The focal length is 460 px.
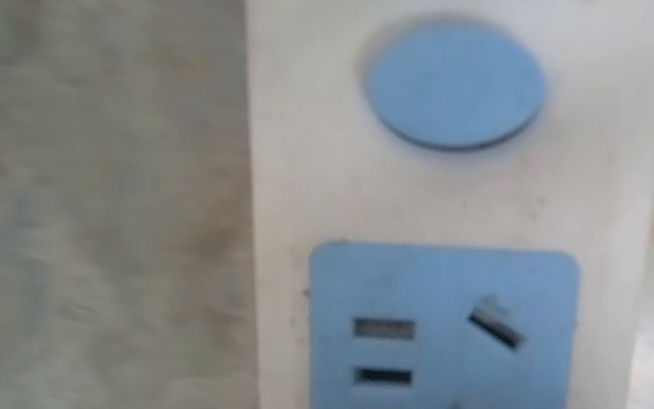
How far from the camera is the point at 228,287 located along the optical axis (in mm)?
90

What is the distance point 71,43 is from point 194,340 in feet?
0.169

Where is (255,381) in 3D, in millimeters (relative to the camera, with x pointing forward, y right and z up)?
(92, -13, -33)

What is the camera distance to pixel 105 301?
95mm

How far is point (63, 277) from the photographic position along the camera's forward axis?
9.5 cm

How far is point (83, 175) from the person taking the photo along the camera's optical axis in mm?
92

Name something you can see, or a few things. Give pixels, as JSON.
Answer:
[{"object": "small power strip", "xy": [458, 178]}]

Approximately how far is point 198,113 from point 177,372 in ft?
0.150

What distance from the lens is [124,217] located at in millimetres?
92

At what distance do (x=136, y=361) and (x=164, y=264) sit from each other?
0.019 meters

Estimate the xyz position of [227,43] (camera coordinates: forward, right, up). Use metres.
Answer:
(0.085, -0.015, 0.025)

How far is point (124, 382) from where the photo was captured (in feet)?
0.316

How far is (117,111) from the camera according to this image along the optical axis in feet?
0.294

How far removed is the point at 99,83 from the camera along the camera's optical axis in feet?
0.294
